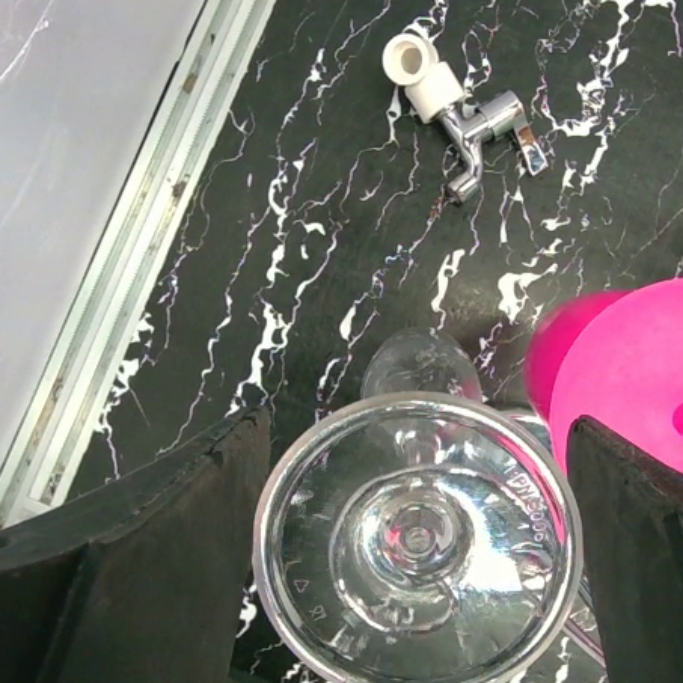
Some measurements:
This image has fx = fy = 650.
to get centred horizontally in the frame, the small metal tap near [498, 119] needs to go left.
To get the small tap fitting near [413, 67] to the position of the small metal tap near [498, 119], move it in camera terms 6.3 cm right, 3.2 cm down and 1.7 cm forward.
